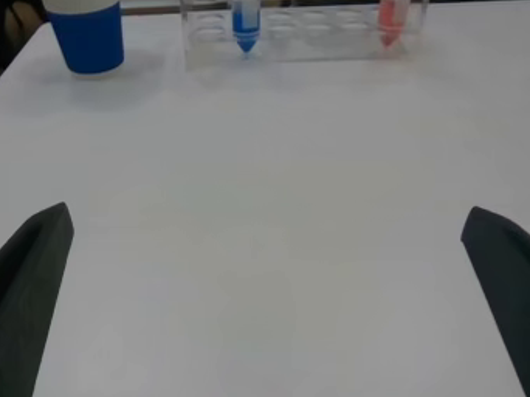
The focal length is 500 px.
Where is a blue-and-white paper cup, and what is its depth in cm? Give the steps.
Position in the image: (87, 39)
Edges: (51, 21), (120, 17)
Size in pixels = √((120 − 51)² + (21 − 17)²) = 69 px
True size ≈ 6.4 cm
Depth = focal length × true size / size in pixels = 500 × 6.4 / 69 = 46.4 cm
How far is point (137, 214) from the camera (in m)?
0.345
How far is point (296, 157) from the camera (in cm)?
39.0
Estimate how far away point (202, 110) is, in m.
0.449
